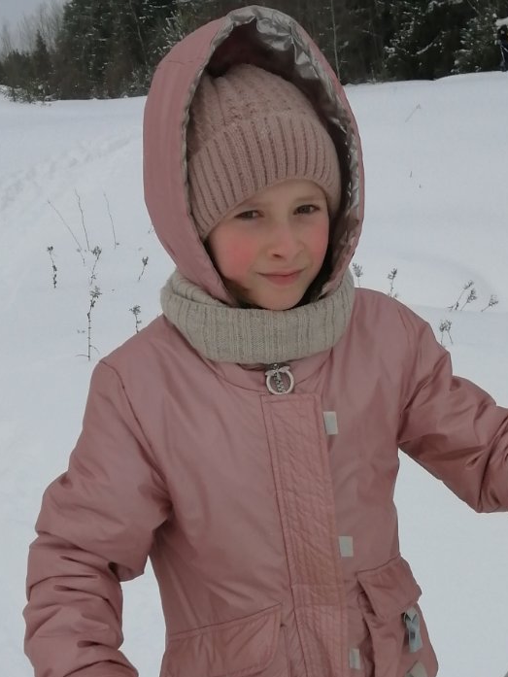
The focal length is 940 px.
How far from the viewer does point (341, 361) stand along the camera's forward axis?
5.56 ft

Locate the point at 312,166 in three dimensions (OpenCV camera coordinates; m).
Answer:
(0.10, -0.29, 1.71)

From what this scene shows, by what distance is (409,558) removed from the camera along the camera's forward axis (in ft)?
11.3

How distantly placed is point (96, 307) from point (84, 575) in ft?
20.3

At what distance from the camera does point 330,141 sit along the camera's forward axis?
1.78m

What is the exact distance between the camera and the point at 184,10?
34.5 m

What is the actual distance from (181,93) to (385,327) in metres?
0.54

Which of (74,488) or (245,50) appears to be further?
(245,50)

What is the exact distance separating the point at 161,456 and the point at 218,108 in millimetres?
602

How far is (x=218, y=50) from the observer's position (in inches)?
72.3

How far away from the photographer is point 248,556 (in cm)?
155

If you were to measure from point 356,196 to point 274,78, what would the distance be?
0.83ft

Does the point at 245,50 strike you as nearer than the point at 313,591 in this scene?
No

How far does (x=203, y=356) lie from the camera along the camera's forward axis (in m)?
1.65

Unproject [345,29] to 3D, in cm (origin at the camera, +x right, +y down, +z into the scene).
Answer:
(261, -845, 2793)

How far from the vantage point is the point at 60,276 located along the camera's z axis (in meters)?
9.12

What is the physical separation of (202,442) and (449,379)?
546 mm

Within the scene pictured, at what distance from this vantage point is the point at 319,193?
175 cm

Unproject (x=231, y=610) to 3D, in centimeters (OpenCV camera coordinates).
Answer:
(-4, 46, 156)

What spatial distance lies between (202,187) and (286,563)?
654 millimetres
